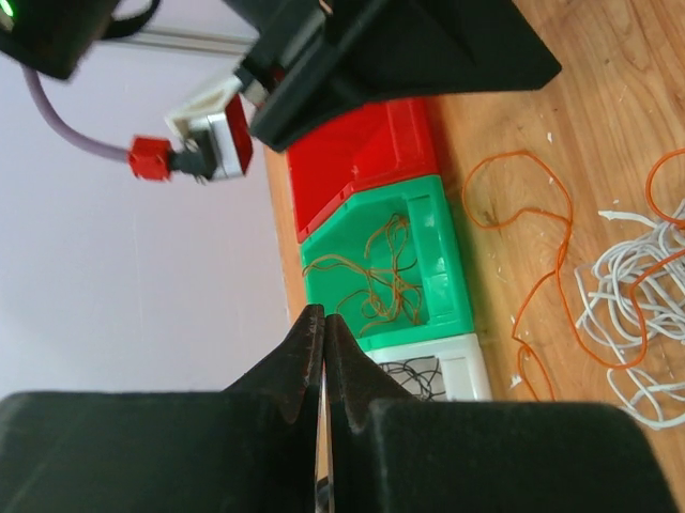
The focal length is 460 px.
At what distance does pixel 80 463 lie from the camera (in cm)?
3.1

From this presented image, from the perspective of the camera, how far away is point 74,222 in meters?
0.701

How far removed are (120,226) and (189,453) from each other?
779 millimetres

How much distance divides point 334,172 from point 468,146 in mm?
193

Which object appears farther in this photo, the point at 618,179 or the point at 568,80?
the point at 568,80

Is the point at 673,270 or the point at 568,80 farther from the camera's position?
the point at 568,80

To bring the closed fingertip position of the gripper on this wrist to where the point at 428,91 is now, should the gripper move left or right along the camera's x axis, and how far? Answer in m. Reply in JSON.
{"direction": "right", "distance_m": 0.040}

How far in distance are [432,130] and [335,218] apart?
0.112 m

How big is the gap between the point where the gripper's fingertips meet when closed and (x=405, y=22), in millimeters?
115

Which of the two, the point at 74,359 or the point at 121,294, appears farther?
the point at 121,294

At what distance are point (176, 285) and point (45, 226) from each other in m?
0.213

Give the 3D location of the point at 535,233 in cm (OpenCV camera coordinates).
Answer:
(12.7, -1.5, 30.7)

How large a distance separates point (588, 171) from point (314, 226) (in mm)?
245

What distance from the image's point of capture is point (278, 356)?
101 millimetres

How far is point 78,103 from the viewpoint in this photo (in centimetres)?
76.3

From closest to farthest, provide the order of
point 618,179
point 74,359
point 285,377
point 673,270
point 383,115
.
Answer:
1. point 285,377
2. point 673,270
3. point 618,179
4. point 383,115
5. point 74,359

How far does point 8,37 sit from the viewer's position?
0.538 feet

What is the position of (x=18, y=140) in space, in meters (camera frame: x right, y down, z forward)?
(-0.512, -0.184, 0.708)

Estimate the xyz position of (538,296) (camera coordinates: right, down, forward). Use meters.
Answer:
(0.129, 0.026, 0.307)

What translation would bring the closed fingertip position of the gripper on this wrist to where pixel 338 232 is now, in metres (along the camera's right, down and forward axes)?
(0.002, -0.042, 0.277)

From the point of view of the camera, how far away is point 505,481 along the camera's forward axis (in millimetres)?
31

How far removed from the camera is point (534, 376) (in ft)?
1.027

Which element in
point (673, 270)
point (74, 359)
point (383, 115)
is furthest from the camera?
point (74, 359)

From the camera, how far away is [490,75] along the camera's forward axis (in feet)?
0.618

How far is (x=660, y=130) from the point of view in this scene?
0.233m

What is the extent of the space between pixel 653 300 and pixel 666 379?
0.041m

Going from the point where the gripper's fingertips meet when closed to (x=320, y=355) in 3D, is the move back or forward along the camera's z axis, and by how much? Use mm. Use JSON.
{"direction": "back", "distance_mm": 45}
